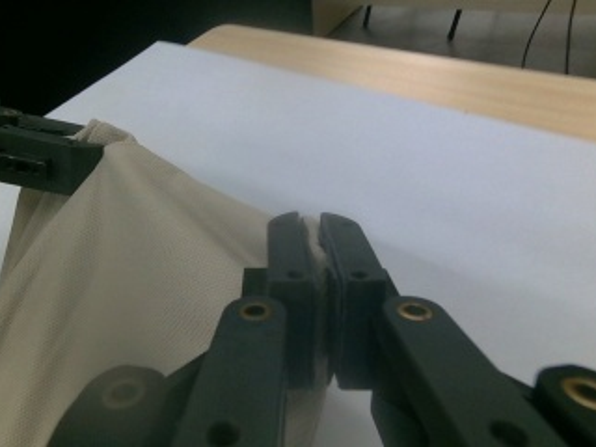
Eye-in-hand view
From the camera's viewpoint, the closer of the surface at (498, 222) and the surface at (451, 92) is the surface at (498, 222).
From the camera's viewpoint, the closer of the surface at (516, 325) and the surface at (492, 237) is the surface at (516, 325).
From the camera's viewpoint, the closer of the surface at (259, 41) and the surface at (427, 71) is the surface at (427, 71).
